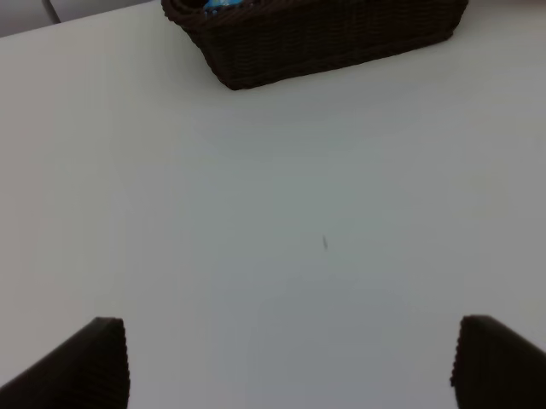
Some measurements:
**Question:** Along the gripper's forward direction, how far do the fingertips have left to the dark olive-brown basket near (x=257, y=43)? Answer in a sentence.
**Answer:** The gripper's remaining advance to be level with the dark olive-brown basket near (x=257, y=43) is 0.374 m.

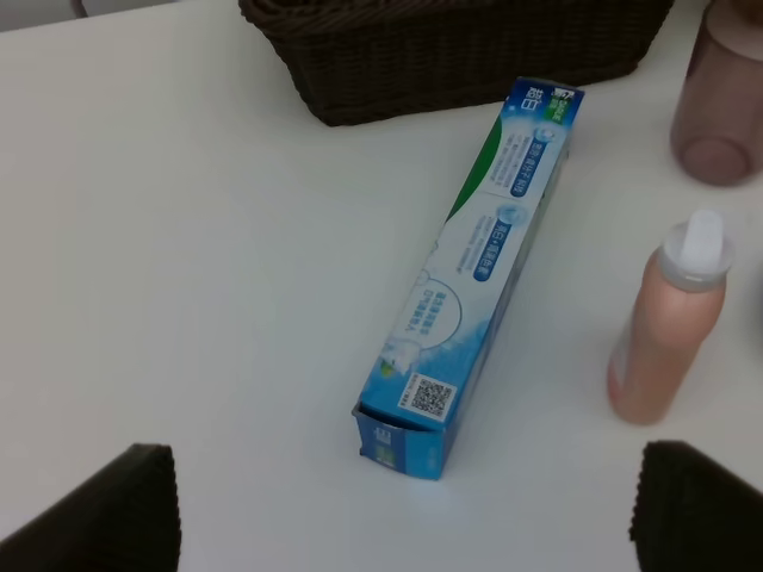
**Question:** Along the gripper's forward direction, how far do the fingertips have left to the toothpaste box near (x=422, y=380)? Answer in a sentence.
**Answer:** The gripper's remaining advance to be level with the toothpaste box near (x=422, y=380) is 0.175 m.

